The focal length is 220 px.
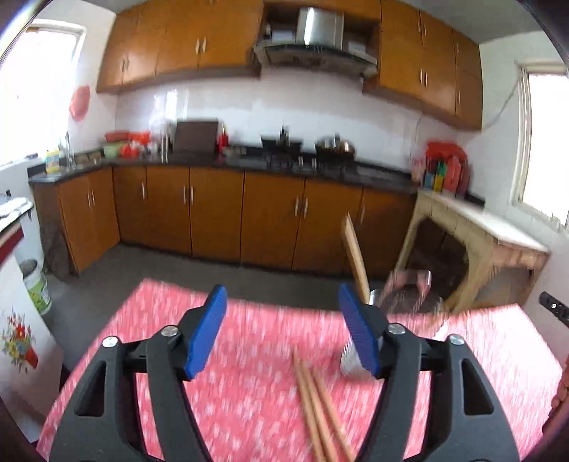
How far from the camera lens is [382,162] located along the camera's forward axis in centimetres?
175.9

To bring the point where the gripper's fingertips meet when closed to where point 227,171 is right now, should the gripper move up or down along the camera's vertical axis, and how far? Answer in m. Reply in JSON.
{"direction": "up", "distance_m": 0.404}

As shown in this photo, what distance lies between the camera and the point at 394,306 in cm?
29.0

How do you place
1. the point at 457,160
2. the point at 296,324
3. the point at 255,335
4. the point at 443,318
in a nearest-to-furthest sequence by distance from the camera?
the point at 443,318 < the point at 255,335 < the point at 296,324 < the point at 457,160

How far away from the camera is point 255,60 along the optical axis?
1.237 m

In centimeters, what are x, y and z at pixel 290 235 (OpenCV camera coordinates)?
(4.5, 3.1, 146.2)

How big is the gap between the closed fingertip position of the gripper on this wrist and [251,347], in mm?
263

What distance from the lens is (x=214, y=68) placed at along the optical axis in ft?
4.038

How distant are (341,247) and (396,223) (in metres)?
0.430

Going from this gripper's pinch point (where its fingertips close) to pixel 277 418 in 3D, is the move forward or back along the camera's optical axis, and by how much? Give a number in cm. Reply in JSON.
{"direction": "forward", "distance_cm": 8.5}

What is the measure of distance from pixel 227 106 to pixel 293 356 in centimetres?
190.1

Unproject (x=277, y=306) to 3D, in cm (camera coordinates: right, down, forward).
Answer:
(-3.8, 44.9, 125.6)

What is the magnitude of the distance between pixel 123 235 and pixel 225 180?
1.115 metres

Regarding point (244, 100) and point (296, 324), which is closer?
point (296, 324)

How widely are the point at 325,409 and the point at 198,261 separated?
1515 mm

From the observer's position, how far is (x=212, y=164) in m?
1.314

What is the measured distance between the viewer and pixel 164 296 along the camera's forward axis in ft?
1.289

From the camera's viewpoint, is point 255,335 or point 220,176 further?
point 220,176

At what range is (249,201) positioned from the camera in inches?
54.18

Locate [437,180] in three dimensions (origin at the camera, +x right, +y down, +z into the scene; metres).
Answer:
(1.356, -0.444, 1.552)

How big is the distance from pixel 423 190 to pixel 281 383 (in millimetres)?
1497

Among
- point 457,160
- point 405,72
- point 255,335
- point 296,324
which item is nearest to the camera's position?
point 255,335

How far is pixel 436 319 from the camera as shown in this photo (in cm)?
25.9

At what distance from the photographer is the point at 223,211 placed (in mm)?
1410

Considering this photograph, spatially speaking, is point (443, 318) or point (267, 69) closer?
point (443, 318)

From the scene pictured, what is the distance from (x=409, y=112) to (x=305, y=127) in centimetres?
100.2

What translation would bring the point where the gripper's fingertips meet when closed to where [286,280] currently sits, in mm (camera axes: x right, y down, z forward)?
(17, 311, 1393)
